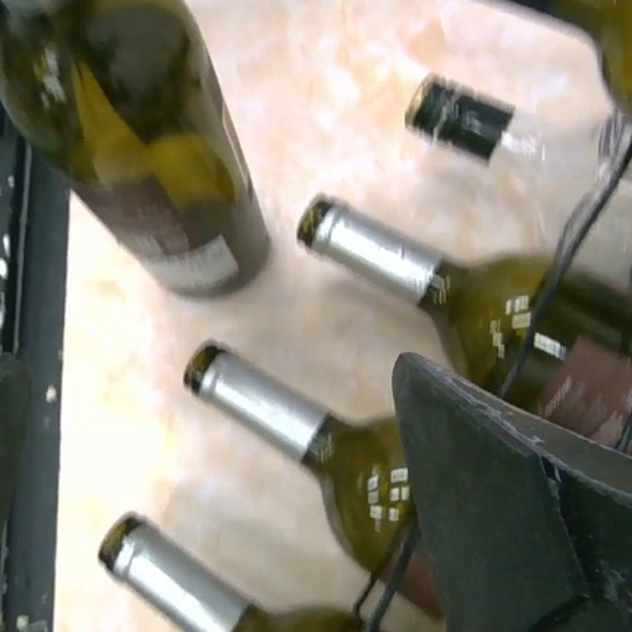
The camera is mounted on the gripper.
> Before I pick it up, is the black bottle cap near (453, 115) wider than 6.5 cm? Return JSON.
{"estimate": false}
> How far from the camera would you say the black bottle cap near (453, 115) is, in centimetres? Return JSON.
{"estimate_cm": 31.7}
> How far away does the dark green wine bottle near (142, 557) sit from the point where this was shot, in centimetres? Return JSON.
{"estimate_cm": 28.1}
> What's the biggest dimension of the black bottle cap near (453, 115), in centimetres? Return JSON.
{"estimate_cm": 4.8}
